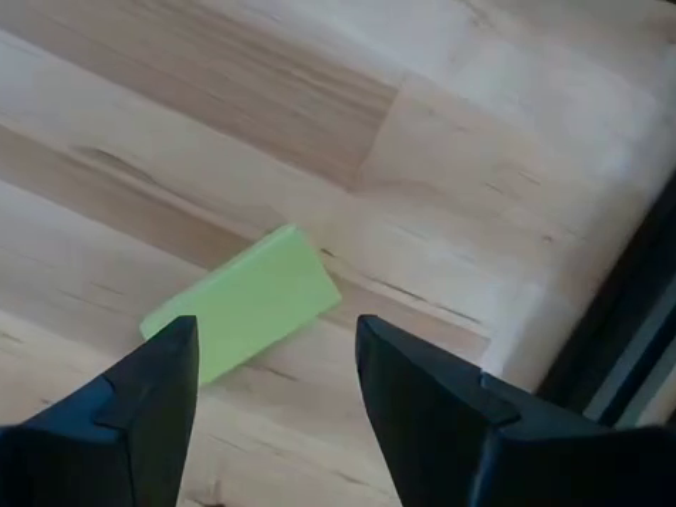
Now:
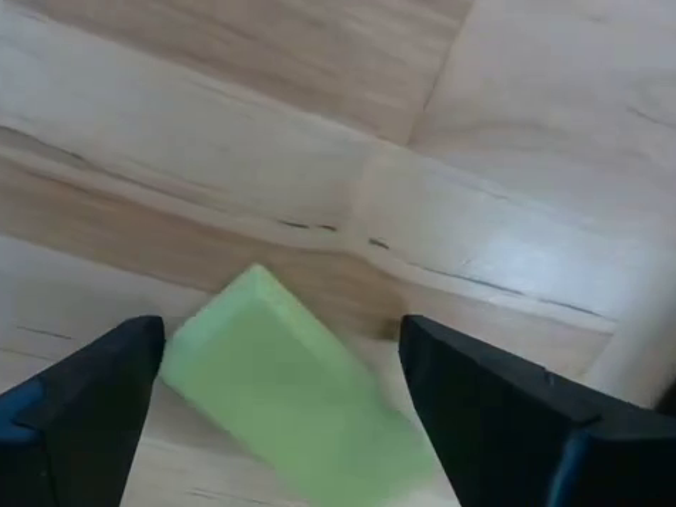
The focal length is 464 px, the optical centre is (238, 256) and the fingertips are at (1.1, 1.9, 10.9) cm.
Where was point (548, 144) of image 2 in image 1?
[439, 201]
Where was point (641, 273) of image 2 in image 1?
[507, 296]
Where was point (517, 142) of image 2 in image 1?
[419, 197]
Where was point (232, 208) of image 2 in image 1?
[235, 217]
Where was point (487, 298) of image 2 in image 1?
[401, 301]
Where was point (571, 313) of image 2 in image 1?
[460, 319]
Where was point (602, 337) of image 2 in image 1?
[484, 339]
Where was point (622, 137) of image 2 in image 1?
[484, 201]
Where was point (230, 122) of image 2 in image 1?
[241, 165]
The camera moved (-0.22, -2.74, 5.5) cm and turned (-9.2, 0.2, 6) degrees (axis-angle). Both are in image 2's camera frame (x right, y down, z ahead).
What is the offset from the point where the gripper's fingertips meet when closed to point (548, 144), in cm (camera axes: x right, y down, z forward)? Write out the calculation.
Match in image 1: (439, 201)
Lens distortion: small
With the camera's turn undone = (439, 201) rotated by (9.2, -0.2, -6) degrees = (433, 102)
Parallax in x = 433 - 548 = -115 px
Pixels from centre = 433 - 238 = 195 px
Depth = (focal length * move right - pixels from centre * move ahead) / parallax = (464 * (-0.22) - 195 * 5.5) / (-115) = (-102.08 - 1072.5) / (-115) = -1174.58 / (-115) = 10.2 cm
Right of the camera = (x - centre x) * depth / focal length = (548 - 238) * 10.2 / 464 = 6.8 cm
Down from the camera = (y - centre y) * depth / focal length = (144 - 256) * 10.2 / 464 = -2.5 cm
Offset = (right, down, depth) - fingertips = (6.8, -2.5, 10.2) - (1.1, 1.9, 10.9) = (5.7, -4.4, -0.7) cm
Is that point where the fingertips would close? no
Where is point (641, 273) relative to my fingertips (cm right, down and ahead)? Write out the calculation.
Match in image 1: (507, 296)
Lens distortion: small
With the camera's turn undone = (507, 296) rotated by (9.2, -0.2, -6) degrees = (505, 193)
Parallax in x = 505 - 641 = -136 px
Pixels from centre = 505 - 238 = 267 px
Depth = (focal length * move right - pixels from centre * move ahead) / parallax = (464 * (-0.22) - 267 * 5.5) / (-136) = (-102.08 - 1468.5) / (-136) = -1570.58 / (-136) = 11.5 cm
Right of the camera = (x - centre x) * depth / focal length = (641 - 238) * 11.5 / 464 = 10.0 cm
Down from the camera = (y - centre y) * depth / focal length = (273 - 256) * 11.5 / 464 = 0.4 cm
Offset = (right, down, depth) - fingertips = (10.0, 0.4, 11.5) - (1.1, 1.9, 10.9) = (8.9, -1.5, 0.6) cm
Is that point where the fingertips would close? no
